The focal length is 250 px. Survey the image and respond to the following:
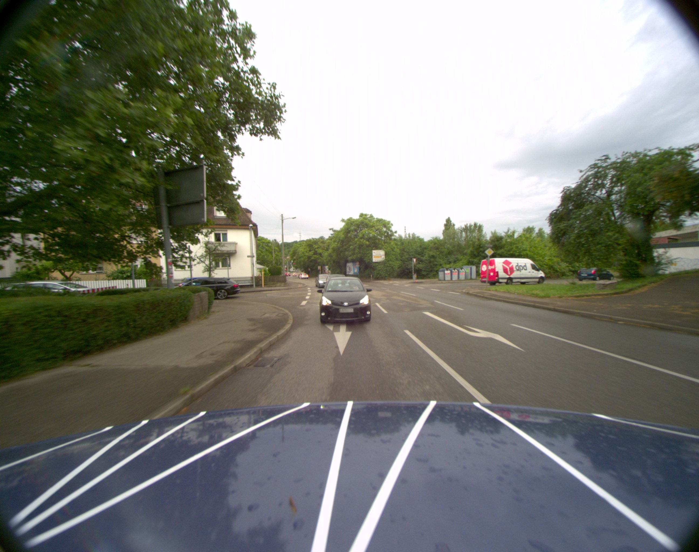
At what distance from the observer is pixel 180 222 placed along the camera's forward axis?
7.25 meters

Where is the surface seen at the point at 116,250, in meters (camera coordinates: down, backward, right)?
(-1.13, -9.76, -9.32)

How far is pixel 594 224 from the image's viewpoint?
42.9 feet

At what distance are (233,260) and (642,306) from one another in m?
30.2

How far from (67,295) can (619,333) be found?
67.3 ft

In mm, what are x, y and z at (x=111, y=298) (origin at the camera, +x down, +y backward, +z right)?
(904, -11364, -11088)

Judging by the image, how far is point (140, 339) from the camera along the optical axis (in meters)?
5.47

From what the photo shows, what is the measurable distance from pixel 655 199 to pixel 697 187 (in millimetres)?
662

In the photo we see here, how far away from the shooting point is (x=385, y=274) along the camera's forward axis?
3785cm

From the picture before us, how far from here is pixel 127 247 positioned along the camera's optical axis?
9929mm

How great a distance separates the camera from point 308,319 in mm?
9532

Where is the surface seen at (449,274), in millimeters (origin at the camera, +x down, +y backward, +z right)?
(-612, -32982, 13279)

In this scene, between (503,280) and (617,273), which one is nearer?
(617,273)

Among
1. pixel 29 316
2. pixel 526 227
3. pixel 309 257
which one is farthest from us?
pixel 309 257

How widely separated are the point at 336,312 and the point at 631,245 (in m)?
17.1

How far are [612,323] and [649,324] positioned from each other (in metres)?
0.75

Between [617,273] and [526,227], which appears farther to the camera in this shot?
[526,227]

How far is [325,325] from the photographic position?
7559mm

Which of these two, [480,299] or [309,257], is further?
[309,257]

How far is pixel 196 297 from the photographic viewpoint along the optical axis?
8.77m

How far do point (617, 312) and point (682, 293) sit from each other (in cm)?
418

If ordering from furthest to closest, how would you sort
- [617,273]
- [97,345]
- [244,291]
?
[244,291]
[617,273]
[97,345]

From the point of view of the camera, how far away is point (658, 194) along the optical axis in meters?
6.69
